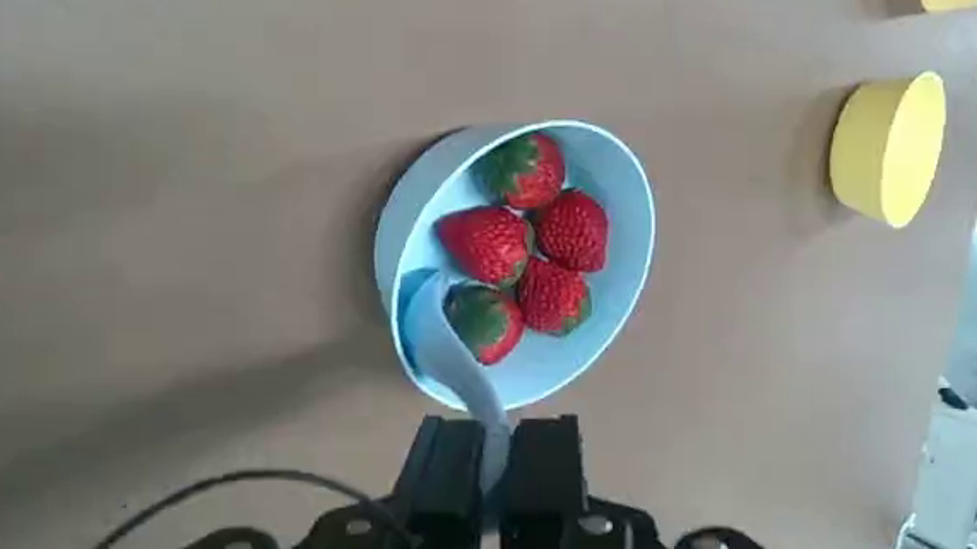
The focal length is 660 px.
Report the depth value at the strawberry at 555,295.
The depth is 0.274 meters.

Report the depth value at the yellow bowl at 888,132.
The depth is 0.458 meters.

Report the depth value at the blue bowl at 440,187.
The depth is 0.216 meters.

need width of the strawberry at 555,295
Around 0.032 meters, I'd say.

